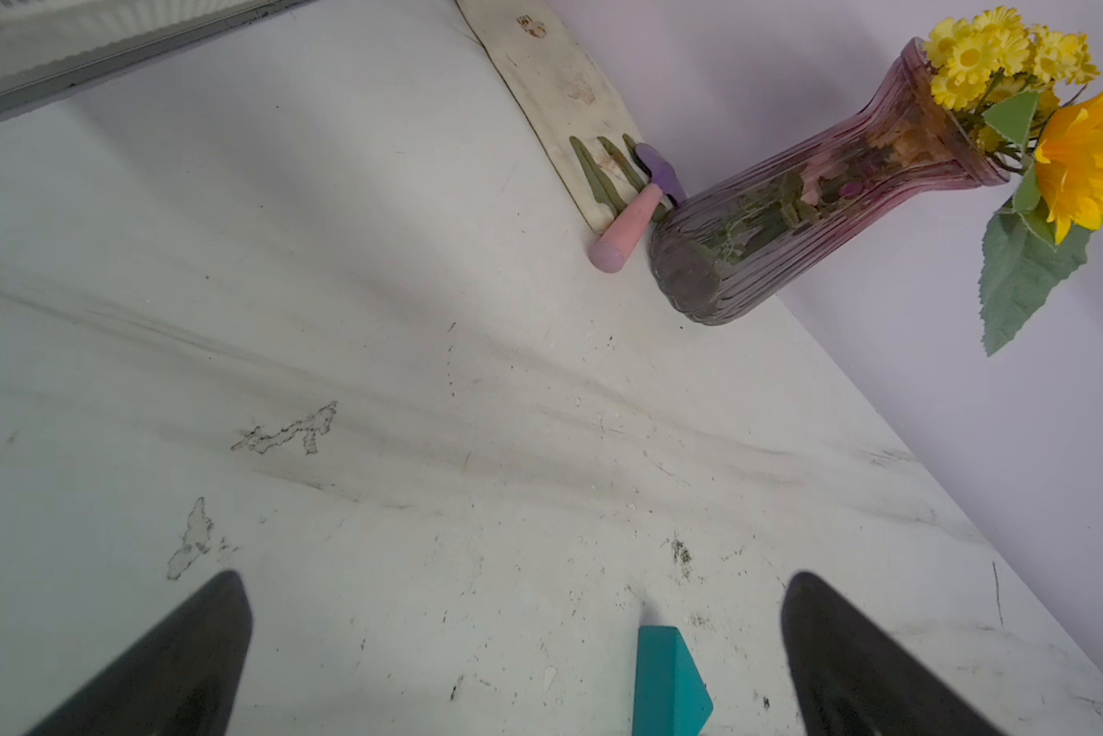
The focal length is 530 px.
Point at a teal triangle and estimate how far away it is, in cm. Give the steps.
Position in the image: (673, 704)
Opposite edges: (635, 696), (711, 701)
Size in pixels = √((711 − 635)² + (701 − 696)²) = 76 px
True size ≈ 3.9 cm
Depth = focal length × true size / size in pixels = 530 × 3.9 / 76 = 27.2 cm
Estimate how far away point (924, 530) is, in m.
0.540
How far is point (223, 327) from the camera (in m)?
0.247
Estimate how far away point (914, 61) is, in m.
0.303
